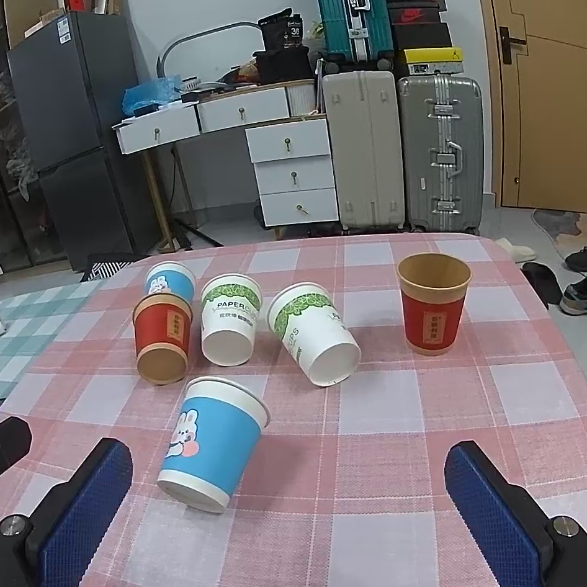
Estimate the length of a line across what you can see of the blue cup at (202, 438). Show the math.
Actual size ≈ 5.8 cm
Endpoints: (175, 425), (247, 461)
Size in pixels = √((247 − 175)² + (461 − 425)²) = 80 px
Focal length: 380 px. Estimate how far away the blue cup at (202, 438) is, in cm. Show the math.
Depth = focal length × actual size / size in pixels = 380 × 5.8 / 80 = 27.6 cm
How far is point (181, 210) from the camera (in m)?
2.213
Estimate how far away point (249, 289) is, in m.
0.422
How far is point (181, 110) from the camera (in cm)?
142.1
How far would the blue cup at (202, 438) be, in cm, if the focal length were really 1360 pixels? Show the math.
Depth = focal length × actual size / size in pixels = 1360 × 5.8 / 80 = 98.6 cm
